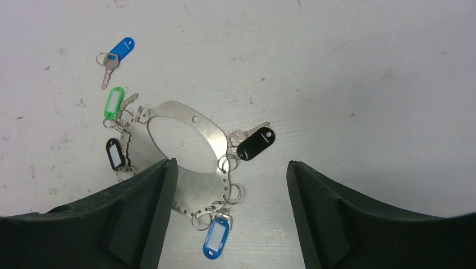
<question>In an upside-down mirrored copy of this picture, flipped only top to bottom, which half holds the green tag @ (116, 94): right or left?</question>
<answer>left</answer>
<question>If the black tag @ (260, 140) is struck on the side facing toward the blue tag @ (124, 47), which way does it get knocked from the camera's view, right or left?</question>
<answer>right</answer>
<question>From the viewpoint of someone standing in front of the camera but facing away from the lens, on which side, right or left, does the green tag @ (116, 94) sit relative to the black tag @ (260, 140)?</question>
<answer>left</answer>
<question>Hit the blue tag @ (124, 47) sideways toward the farthest side edge of the frame. Which way is that, left or right?</question>
<answer>right</answer>
